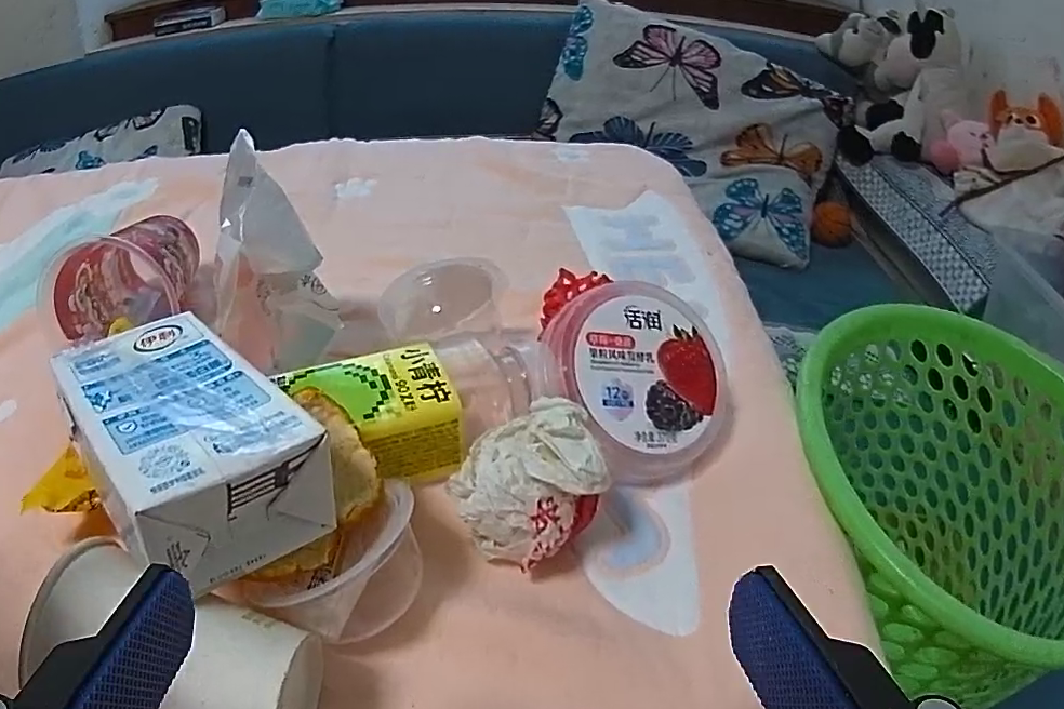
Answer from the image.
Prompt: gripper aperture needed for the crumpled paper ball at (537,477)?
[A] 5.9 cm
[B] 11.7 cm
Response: [A]

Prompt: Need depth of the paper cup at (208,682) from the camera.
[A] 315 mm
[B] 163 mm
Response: [B]

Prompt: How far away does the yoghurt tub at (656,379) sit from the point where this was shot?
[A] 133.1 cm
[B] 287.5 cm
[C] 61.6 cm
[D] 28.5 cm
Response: [D]

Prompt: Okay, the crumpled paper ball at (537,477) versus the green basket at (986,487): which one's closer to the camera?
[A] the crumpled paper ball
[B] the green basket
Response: [A]

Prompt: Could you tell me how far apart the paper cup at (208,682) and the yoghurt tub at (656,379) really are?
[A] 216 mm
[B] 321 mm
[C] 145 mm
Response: [A]

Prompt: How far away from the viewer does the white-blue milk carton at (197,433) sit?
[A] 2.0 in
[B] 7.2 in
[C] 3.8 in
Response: [B]

